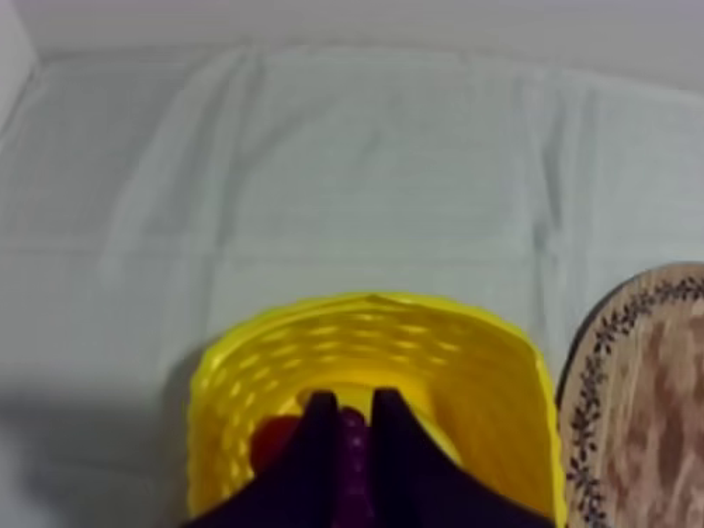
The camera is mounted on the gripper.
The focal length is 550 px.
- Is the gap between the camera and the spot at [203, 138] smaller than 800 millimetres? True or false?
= true
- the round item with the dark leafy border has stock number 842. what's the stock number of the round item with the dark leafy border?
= 842
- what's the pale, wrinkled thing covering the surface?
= it's a light-coloured cloth spread over the surface.
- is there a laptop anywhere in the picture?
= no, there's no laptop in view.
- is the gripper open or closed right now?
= the gripper looks mostly closed, with its fingers close together around something dark purple.
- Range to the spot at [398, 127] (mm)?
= 471
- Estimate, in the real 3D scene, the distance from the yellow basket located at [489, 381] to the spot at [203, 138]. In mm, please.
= 319
